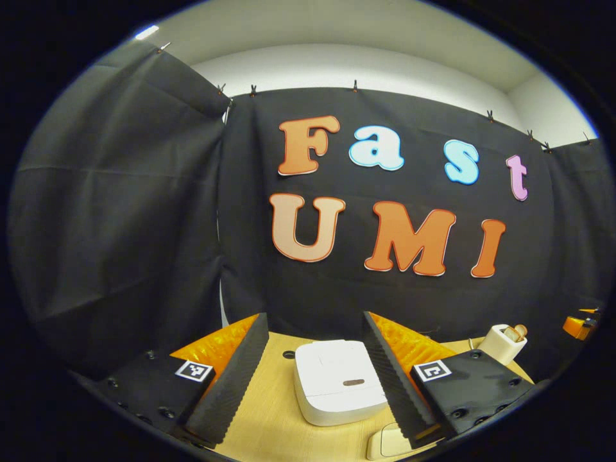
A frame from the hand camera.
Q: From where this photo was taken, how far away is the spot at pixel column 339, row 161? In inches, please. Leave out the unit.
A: 32.0
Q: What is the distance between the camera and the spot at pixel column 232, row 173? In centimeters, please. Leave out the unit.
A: 92.9
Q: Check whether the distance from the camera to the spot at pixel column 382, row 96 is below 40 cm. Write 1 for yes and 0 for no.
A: 0
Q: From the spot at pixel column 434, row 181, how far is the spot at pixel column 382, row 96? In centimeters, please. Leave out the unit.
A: 54.3
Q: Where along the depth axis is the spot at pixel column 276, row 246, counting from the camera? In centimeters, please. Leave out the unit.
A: 91.0
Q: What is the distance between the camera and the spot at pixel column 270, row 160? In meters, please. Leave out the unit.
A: 0.884
